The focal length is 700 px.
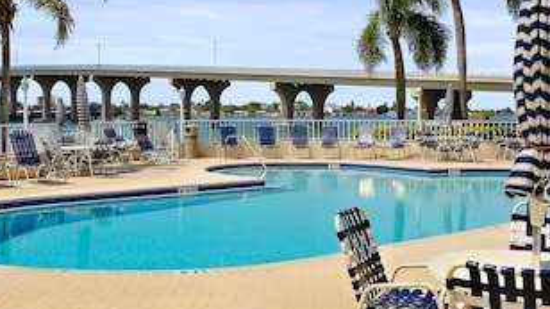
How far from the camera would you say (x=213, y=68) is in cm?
4944

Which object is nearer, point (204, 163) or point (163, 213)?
point (163, 213)

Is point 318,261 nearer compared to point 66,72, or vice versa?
point 318,261

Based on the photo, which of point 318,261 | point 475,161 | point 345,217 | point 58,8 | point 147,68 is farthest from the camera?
point 147,68

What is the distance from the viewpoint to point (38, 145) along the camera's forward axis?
15182mm

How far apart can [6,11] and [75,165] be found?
427 cm

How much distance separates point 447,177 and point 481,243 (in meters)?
9.05

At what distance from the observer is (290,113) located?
46.1 meters

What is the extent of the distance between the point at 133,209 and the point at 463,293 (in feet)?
30.8

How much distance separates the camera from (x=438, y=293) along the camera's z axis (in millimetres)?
3829

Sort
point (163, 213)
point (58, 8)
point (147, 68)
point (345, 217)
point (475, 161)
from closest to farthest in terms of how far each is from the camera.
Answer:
point (345, 217)
point (163, 213)
point (58, 8)
point (475, 161)
point (147, 68)

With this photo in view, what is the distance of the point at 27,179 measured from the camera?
13687 mm

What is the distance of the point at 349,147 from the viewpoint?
66.9 ft

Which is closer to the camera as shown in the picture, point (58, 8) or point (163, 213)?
point (163, 213)

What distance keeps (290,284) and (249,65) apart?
46.2m

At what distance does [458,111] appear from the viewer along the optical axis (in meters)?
27.5

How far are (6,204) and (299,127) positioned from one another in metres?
10.4

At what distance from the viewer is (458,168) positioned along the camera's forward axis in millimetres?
17251

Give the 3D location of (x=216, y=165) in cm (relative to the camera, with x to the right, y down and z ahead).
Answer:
(-146, 26, 1747)

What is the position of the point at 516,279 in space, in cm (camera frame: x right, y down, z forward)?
(95, 49, 293)

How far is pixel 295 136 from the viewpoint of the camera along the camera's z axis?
19.8 meters

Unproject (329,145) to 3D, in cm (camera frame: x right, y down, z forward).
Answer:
(150, -27, 2009)

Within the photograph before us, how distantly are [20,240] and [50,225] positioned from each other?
1.07 m
